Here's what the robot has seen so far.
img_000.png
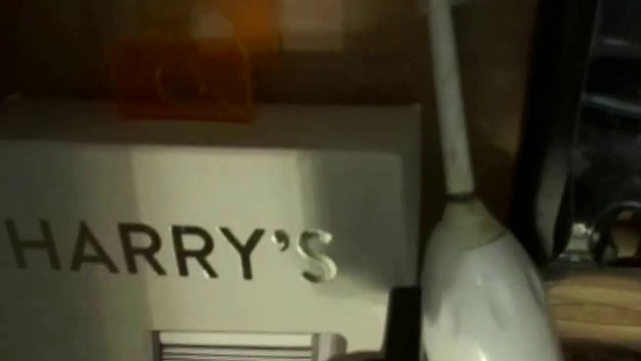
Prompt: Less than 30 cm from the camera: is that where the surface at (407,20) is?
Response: Yes

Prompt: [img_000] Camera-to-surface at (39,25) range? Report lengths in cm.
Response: 20.1

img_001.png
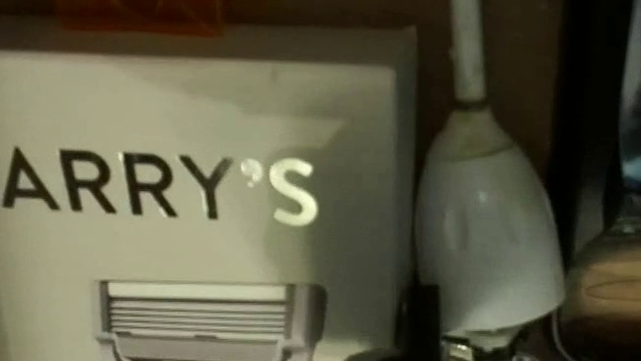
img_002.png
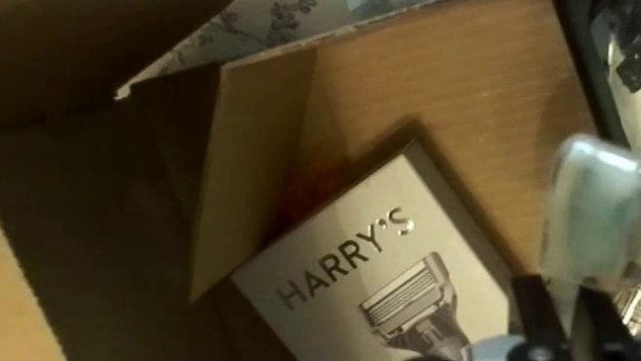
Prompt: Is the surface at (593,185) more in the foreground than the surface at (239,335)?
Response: Yes

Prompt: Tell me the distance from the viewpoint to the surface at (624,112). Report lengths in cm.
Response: 30.8

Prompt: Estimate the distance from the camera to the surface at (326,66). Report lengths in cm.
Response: 36.1

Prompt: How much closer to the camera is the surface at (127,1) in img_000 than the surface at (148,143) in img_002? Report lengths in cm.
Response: 20.6

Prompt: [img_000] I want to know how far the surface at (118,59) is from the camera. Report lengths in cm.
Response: 18.8

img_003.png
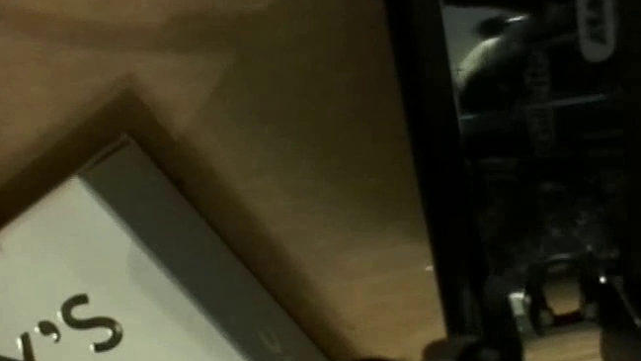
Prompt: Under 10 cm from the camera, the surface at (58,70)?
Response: No

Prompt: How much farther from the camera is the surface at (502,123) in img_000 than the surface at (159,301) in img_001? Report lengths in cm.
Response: 2.8

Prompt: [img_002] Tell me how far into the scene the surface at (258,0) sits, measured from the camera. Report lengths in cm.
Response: 36.7

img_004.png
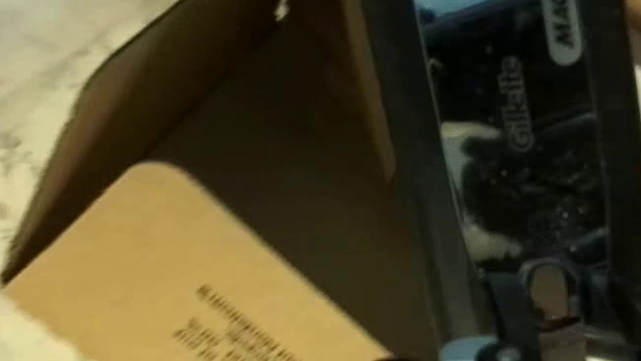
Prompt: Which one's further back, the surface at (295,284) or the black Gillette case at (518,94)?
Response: surface at (295,284)

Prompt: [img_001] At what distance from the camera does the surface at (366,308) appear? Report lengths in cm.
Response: 16.1

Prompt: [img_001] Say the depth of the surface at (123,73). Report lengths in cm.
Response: 15.1

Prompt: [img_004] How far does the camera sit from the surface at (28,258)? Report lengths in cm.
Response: 26.4

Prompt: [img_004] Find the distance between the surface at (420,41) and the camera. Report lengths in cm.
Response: 16.4

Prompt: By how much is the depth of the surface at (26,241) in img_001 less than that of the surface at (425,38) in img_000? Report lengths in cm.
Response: 2.5

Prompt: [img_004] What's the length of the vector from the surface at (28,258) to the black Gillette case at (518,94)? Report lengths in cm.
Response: 18.2

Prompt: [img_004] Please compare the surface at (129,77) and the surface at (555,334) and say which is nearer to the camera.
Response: surface at (555,334)

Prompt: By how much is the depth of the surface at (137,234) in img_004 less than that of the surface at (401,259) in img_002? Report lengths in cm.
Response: 10.7

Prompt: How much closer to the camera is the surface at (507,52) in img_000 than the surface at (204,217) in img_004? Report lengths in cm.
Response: 3.3

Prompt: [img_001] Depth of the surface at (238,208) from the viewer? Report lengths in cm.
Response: 15.7

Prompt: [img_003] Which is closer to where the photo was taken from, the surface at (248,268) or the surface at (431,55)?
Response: surface at (431,55)

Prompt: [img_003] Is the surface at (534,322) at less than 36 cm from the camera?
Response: Yes

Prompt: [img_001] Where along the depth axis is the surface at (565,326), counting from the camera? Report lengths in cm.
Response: 18.0

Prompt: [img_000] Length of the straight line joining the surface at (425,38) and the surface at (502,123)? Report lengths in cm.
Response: 3.1

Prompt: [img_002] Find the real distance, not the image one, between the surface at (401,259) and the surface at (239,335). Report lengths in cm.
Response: 12.0

